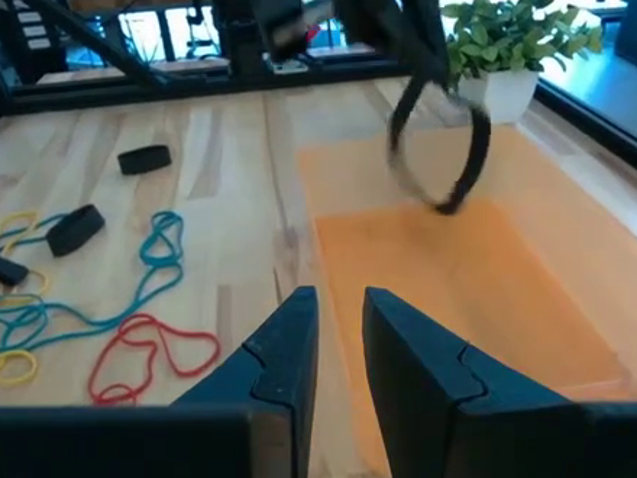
Distance of the small black block at <81, 223> from the gripper fingertips in centimeters? Format: JSON
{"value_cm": 35.9}
